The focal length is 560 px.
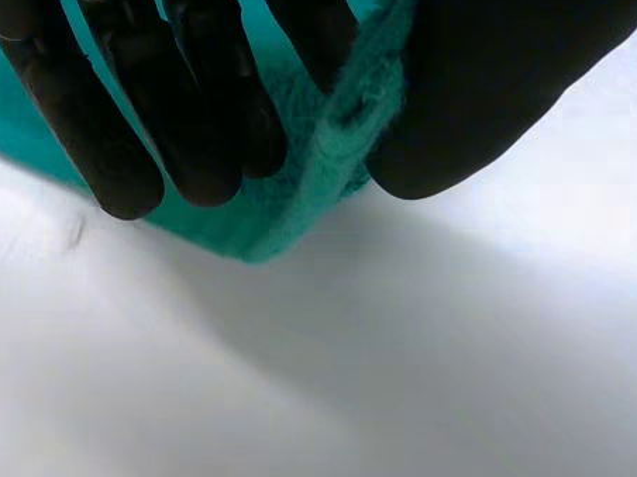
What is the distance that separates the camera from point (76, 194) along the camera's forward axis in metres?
0.230

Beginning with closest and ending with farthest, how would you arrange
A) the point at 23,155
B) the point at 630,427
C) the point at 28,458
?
1. the point at 630,427
2. the point at 28,458
3. the point at 23,155

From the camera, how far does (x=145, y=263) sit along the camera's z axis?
0.695 ft

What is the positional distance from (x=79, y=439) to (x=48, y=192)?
0.106 metres

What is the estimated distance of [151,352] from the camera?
0.197 m

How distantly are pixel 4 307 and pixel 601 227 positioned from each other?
0.725 feet

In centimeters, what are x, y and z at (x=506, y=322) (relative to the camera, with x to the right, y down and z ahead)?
(5.6, 2.5, 17.2)

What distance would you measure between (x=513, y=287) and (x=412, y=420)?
5.0cm

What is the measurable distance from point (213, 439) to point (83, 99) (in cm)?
12.0

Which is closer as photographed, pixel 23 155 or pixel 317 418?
pixel 317 418

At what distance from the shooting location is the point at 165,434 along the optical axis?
18.8cm

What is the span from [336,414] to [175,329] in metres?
0.065

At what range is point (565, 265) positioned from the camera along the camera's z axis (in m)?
0.173

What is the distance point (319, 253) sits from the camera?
0.613 feet

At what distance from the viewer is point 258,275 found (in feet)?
0.630

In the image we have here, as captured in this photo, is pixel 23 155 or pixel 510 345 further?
pixel 23 155

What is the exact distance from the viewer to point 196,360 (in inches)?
7.55

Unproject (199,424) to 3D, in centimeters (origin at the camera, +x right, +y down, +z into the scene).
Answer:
(-4.0, 6.2, 18.6)

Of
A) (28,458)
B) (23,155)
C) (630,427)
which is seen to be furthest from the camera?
(23,155)

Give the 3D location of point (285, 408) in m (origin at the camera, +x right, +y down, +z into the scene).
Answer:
(-0.011, 0.055, 0.180)

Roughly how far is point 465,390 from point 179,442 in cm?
9.4

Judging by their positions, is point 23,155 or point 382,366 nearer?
point 382,366

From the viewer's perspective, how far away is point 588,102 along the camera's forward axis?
18.3 cm
